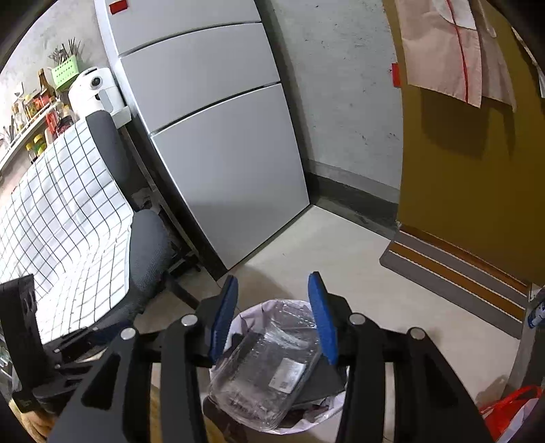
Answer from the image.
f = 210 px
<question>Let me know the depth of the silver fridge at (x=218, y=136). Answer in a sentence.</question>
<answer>The silver fridge at (x=218, y=136) is at a depth of 584 millimeters.</answer>
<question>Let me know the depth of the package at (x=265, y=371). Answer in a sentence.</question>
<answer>The package at (x=265, y=371) is at a depth of 304 millimeters.</answer>
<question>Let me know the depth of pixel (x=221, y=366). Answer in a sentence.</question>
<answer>Pixel (x=221, y=366) is at a depth of 327 millimeters.</answer>
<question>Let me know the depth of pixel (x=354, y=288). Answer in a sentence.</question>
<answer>Pixel (x=354, y=288) is at a depth of 656 millimeters.</answer>
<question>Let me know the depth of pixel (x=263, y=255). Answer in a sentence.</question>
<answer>Pixel (x=263, y=255) is at a depth of 880 millimeters.</answer>
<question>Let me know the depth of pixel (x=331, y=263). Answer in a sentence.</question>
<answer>Pixel (x=331, y=263) is at a depth of 760 millimeters.</answer>
